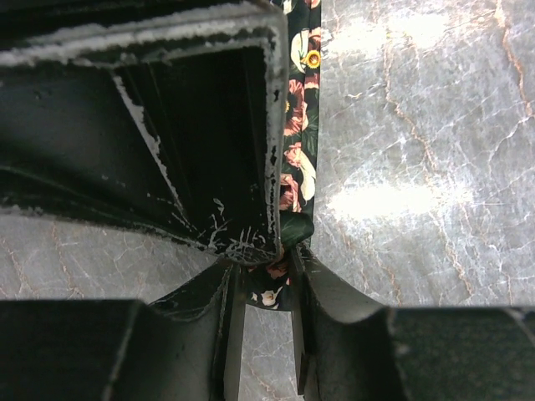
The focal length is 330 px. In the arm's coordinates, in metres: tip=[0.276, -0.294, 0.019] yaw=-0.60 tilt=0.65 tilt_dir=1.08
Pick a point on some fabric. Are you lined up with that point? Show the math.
Fabric: at (268, 280)
Where the gripper would land, going straight down: (270, 234)
Offset right in the picture ≈ -0.001 m
Offset up in the picture ≈ -0.019 m
Picture right, in the arm's axes = (cos(yaw), sin(yaw)) = (cos(-0.60), sin(-0.60)) = (0.825, -0.565)
Picture up, in the arm's axes = (-sin(yaw), cos(yaw)) = (0.565, 0.825)
Move = offset right · picture right + offset up · picture up = -0.001 · (0.825, -0.565) + (-0.019) · (0.565, 0.825) = (-0.012, -0.015) m
Target = tip + move = (0.276, -0.294) + (-0.012, -0.015) = (0.264, -0.309) m
Distance to move = √((-0.012)² + (-0.015)²) = 0.019 m
Lined up (within 0.02 m)? 0.019 < 0.02, so yes
